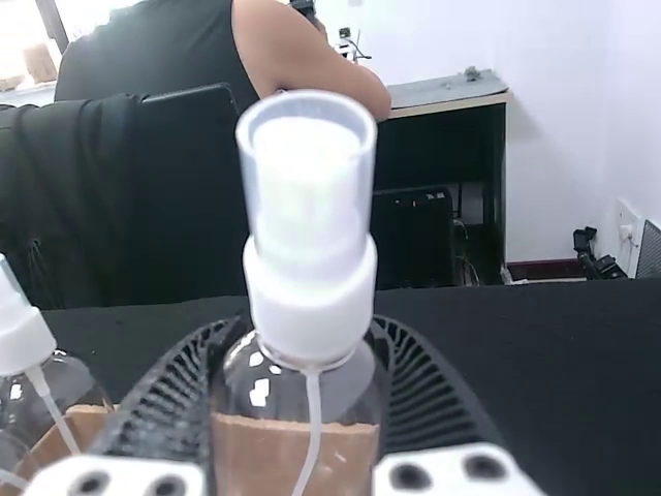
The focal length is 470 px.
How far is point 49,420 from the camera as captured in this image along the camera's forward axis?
0.589 feet

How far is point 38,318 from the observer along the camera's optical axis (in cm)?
17.7

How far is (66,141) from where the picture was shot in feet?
1.573

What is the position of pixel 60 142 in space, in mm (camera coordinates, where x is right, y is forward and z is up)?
(-267, 480, 104)

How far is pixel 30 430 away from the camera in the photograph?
0.177 m

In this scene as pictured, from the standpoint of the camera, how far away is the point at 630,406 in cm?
22.2

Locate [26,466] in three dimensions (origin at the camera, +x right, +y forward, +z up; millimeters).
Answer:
(-101, 159, -76)

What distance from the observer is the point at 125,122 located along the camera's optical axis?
0.477 meters

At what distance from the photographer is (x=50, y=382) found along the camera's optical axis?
7.00 inches

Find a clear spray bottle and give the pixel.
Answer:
[301,397]

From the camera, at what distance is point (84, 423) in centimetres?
18.7
